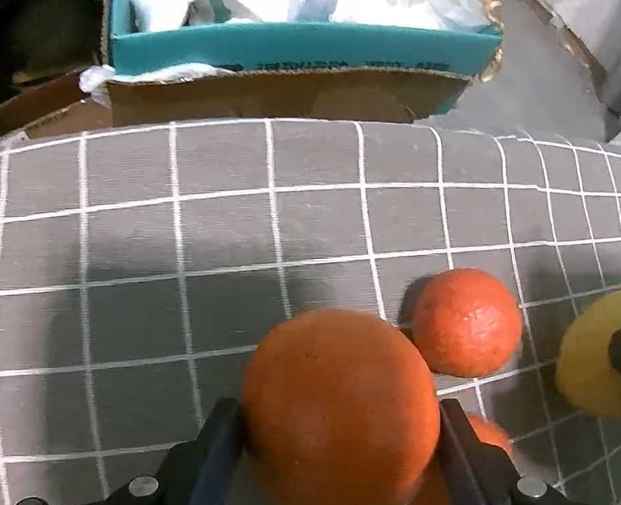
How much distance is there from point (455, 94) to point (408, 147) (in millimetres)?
261

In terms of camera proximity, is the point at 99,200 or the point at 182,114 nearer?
the point at 99,200

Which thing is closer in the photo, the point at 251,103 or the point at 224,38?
the point at 224,38

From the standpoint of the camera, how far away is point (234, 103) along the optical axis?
331mm

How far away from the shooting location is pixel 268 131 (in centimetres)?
17.3

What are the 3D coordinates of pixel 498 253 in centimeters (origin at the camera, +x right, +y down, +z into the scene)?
(9.7, -0.1, 19.8)

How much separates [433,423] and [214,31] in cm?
27.9

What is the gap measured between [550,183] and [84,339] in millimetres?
255

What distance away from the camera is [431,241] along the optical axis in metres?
0.190

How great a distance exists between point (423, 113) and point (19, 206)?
389mm

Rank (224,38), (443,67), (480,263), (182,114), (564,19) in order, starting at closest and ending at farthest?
(480,263) → (224,38) → (182,114) → (443,67) → (564,19)

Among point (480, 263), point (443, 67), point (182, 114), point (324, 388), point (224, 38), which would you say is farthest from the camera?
point (443, 67)

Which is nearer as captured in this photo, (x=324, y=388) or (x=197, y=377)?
(x=324, y=388)

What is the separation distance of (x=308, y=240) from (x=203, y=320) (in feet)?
0.182

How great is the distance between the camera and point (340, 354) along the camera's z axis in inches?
3.73

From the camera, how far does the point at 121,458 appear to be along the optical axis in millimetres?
125

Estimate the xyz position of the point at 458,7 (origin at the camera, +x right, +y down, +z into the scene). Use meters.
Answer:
(0.135, -0.238, 0.326)

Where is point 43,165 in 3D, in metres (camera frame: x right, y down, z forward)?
(-0.117, -0.041, 0.151)

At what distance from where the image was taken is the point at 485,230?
19.8 centimetres

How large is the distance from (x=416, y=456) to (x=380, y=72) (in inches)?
13.11

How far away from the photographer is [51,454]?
0.377 ft

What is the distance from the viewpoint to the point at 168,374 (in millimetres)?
144

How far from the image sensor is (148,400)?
0.138m
